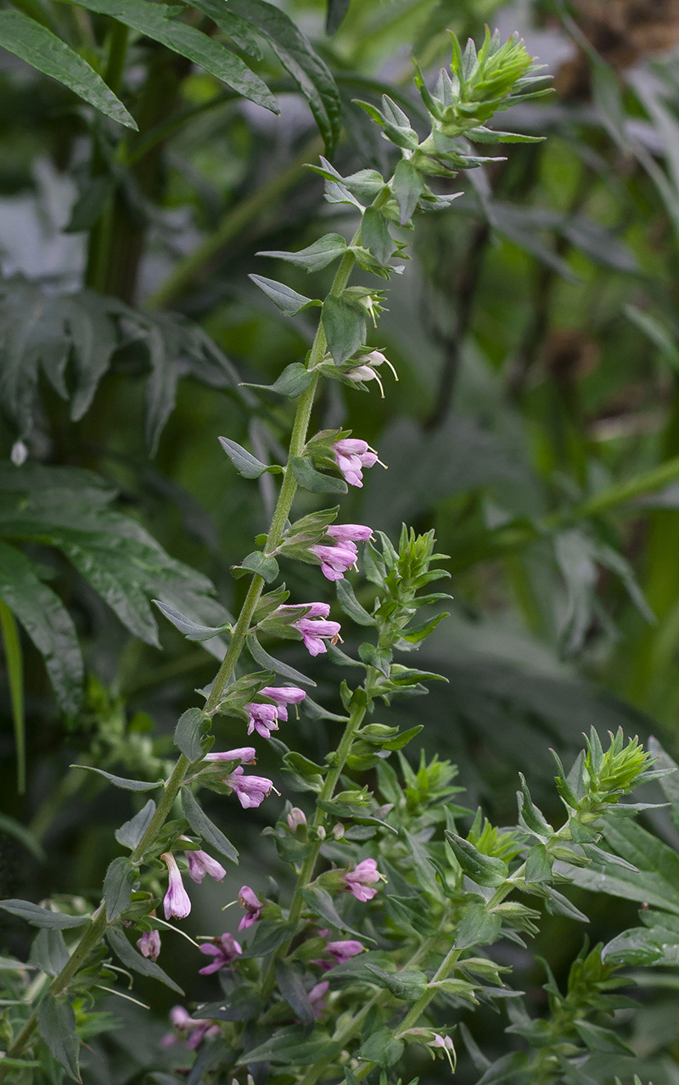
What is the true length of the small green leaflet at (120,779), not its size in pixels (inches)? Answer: 0.6 in
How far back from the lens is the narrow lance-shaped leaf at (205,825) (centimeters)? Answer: 22.0 cm
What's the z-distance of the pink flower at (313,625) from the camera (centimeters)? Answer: 22.7 cm
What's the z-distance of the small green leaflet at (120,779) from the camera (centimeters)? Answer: 22.5 cm
